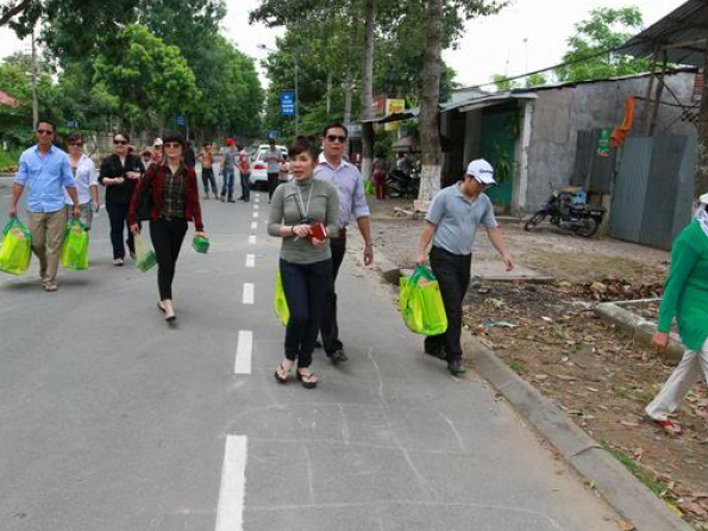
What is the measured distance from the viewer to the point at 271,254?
424 inches

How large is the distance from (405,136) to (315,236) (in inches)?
897

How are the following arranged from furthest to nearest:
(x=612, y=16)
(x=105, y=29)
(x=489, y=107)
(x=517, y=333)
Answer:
(x=612, y=16), (x=105, y=29), (x=489, y=107), (x=517, y=333)

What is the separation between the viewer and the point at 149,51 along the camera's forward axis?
159ft

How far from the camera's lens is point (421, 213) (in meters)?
16.9

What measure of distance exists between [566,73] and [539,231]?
41050 millimetres

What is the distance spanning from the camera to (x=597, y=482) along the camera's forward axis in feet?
12.1

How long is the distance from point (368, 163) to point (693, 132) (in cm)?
1092

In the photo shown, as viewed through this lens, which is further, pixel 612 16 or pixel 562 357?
pixel 612 16

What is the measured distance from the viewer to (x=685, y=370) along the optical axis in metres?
4.23

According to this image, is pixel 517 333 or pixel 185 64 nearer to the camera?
pixel 517 333

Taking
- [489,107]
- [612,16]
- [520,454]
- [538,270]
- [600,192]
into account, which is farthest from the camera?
[612,16]

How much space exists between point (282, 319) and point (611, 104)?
50.2ft

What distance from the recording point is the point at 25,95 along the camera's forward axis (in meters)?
40.1

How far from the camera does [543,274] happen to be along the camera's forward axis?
9378 mm

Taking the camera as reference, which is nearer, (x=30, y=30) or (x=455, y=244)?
(x=455, y=244)

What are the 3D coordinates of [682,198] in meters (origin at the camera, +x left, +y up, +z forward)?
(-6.20, 1.27, 12.84)

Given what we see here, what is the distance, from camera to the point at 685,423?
4.69 metres

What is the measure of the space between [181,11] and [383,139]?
29279 millimetres

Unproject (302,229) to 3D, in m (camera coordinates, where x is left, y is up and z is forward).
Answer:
(0.34, 0.24, 4.39)

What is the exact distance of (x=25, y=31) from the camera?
23091 millimetres

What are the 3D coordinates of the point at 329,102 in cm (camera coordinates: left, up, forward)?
(156, 1007, 4102)

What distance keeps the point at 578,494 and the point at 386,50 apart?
30202mm
